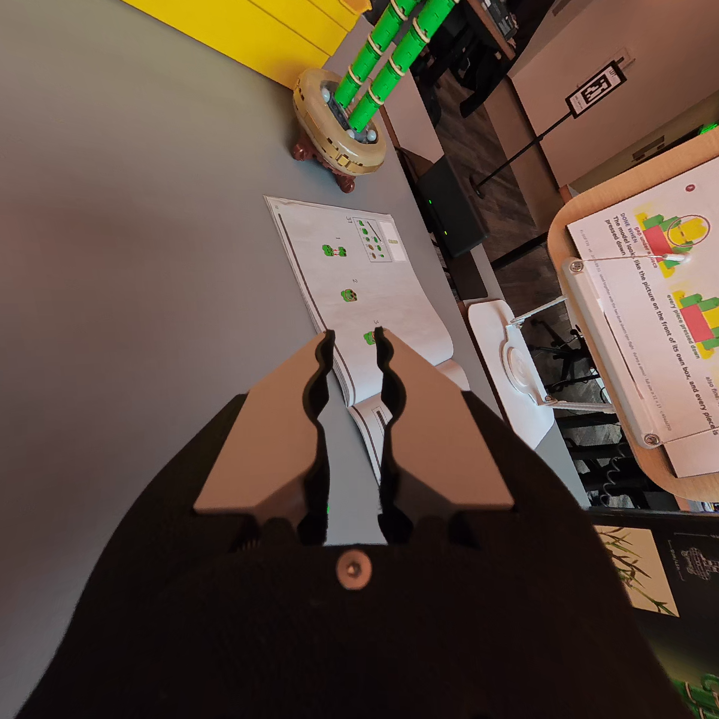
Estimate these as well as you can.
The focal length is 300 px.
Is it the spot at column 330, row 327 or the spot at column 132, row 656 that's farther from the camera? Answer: The spot at column 330, row 327
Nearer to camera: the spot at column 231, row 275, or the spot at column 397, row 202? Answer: The spot at column 231, row 275
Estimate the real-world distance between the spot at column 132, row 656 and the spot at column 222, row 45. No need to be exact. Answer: 41 cm
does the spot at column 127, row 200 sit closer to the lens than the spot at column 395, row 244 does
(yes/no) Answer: Yes
